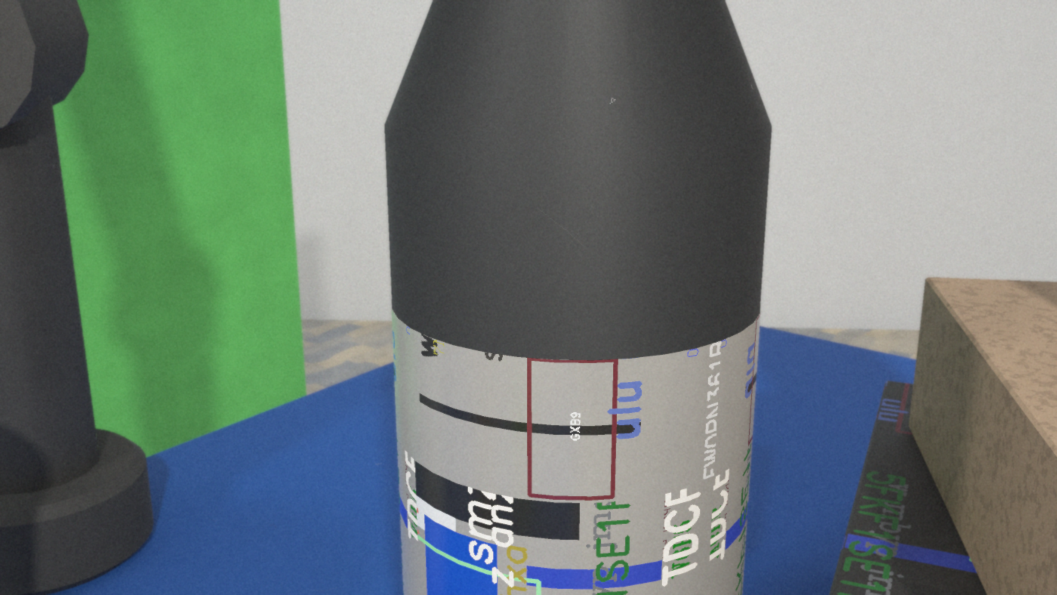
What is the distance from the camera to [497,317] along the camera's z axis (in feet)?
0.61

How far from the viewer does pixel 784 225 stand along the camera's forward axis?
108.86 inches

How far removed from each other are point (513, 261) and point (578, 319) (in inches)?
0.59

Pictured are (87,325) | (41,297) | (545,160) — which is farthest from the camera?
(87,325)

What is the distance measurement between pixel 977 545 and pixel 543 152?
155 mm

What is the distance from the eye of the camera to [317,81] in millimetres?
2729

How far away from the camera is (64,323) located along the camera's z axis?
1.250 ft

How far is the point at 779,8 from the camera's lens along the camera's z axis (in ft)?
8.56

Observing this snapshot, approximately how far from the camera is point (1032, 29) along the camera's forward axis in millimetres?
2586

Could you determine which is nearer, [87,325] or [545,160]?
[545,160]

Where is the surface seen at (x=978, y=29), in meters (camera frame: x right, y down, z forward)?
(1.098, -0.652, 2.594)

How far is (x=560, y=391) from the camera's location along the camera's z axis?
0.19 metres

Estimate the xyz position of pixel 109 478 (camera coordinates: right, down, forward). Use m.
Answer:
(-0.155, 0.067, 0.395)

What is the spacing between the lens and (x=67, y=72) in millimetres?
375

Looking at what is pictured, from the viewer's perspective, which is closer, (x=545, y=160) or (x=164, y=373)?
(x=545, y=160)

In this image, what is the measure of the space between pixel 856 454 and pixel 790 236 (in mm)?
2353

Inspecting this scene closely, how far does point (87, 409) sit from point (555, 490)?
0.876 ft

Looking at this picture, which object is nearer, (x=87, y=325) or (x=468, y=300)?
(x=468, y=300)

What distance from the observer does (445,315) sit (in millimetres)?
193

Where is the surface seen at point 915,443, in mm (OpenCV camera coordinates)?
(118, 44, 324)

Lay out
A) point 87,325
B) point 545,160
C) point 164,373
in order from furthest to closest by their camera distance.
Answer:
point 164,373, point 87,325, point 545,160

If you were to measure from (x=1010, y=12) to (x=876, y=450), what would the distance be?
102.47 inches

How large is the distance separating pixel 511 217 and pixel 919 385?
19.1 centimetres
